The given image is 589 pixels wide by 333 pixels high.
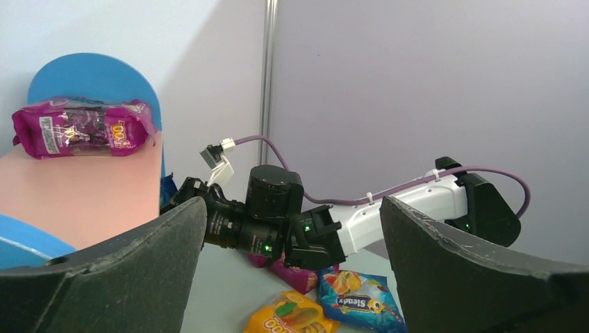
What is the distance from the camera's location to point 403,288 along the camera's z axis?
0.388 feet

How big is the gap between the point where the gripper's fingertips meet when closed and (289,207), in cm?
23.7

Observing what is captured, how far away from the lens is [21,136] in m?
0.387

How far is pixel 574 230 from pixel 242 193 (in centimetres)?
94.7

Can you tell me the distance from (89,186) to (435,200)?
16.84 inches

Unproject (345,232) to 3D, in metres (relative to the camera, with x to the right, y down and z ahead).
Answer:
(0.064, 0.084, 0.388)

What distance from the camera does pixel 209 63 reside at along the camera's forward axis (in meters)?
0.847

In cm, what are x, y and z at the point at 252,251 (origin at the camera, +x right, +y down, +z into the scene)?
(-5.7, 11.0, 39.2)

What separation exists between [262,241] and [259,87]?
757mm

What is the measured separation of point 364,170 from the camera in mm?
926

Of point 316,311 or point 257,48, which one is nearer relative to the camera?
point 316,311

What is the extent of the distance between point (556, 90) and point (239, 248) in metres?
0.719

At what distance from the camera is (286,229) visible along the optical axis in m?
0.393

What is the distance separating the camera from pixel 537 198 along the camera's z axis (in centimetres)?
69.0

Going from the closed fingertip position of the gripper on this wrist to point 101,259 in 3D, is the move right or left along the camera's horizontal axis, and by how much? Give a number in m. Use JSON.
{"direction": "left", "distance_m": 0.047}

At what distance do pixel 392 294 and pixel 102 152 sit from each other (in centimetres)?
72.7

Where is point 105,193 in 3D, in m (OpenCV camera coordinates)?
(-0.220, 0.030, 0.343)

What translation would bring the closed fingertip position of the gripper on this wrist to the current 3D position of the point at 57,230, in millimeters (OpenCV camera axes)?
(-221, 41, 126)

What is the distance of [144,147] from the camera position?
1.577 ft

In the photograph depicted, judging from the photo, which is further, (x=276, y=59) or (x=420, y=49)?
(x=276, y=59)

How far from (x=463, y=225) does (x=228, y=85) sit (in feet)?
2.499

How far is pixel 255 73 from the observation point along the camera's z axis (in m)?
1.008

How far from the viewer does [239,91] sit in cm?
97.2

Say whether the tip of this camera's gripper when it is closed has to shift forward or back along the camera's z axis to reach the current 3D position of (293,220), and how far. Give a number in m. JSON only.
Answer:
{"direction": "forward", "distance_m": 0.237}

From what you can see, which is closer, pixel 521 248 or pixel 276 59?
pixel 521 248

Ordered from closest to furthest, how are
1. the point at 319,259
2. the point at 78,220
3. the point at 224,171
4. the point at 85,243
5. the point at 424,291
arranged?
the point at 424,291 < the point at 85,243 < the point at 78,220 < the point at 319,259 < the point at 224,171

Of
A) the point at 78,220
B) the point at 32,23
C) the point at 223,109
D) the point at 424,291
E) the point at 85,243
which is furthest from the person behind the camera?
the point at 223,109
